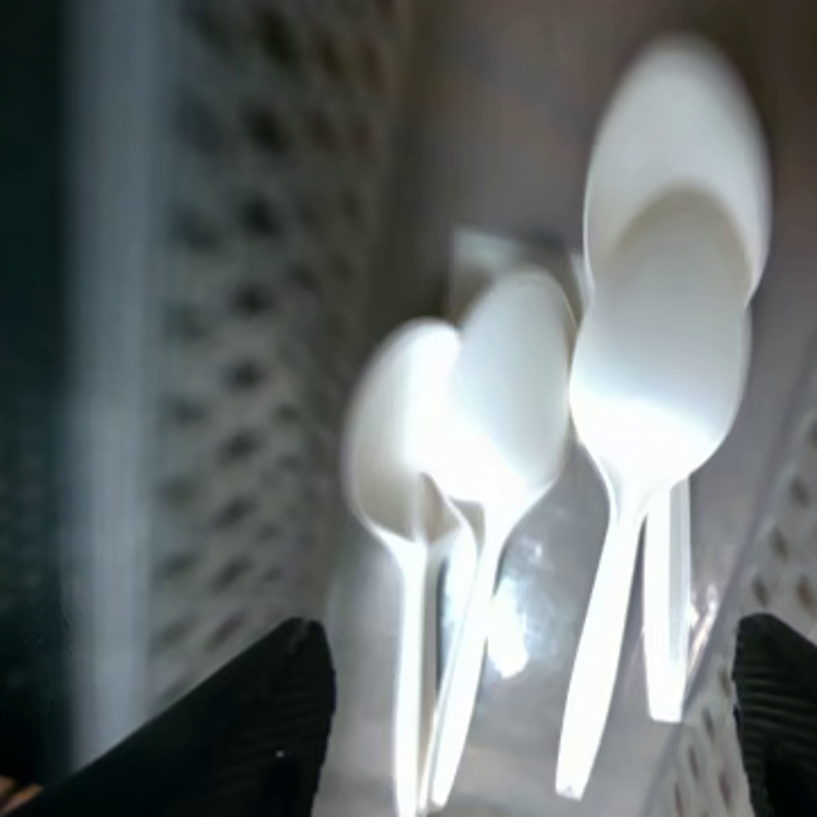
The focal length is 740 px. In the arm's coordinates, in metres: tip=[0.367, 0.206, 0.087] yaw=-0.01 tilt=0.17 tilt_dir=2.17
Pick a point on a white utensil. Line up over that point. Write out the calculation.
White utensil: at (498, 461)
Spot straight below the gripper: (554, 457)
Gap right in the image ≈ -0.013 m
Gap up in the image ≈ 0.000 m
Image right, in the arm's axes = (cos(yaw), sin(yaw)) = (cos(-0.01), sin(-0.01)) = (1.000, -0.010)
Image up, in the arm's axes = (-sin(yaw), cos(yaw)) = (0.010, 1.000)
Move = gap right × image right + gap up × image up = -0.013 × (1.000, -0.010) + 0.000 × (0.010, 1.000) = (-0.013, 0.000) m
New position = tip + move = (0.367, 0.206) + (-0.013, 0.000) = (0.354, 0.206) m
Length of the move = √((-0.013)² + 0.000²) = 0.013 m
Lined up before moving (within 0.02 m)? 0.013 < 0.02, so yes
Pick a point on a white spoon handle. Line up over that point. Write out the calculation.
White spoon handle: at (600, 647)
Spot straight below the gripper: (554, 457)
Gap right in the image ≈ 0.013 m
Gap up in the image ≈ -0.063 m
Image right, in the arm's axes = (cos(yaw), sin(yaw)) = (cos(-0.01), sin(-0.01)) = (1.000, -0.010)
Image up, in the arm's axes = (-sin(yaw), cos(yaw)) = (0.010, 1.000)
Move = gap right × image right + gap up × image up = 0.013 × (1.000, -0.010) + (-0.063) × (0.010, 1.000) = (0.012, -0.063) m
New position = tip + move = (0.367, 0.206) + (0.012, -0.063) = (0.379, 0.143) m
Length of the move = √(0.012² + (-0.063)²) = 0.064 m
Lined up before moving (within 0.02 m)? 0.064 ≥ 0.02, so no
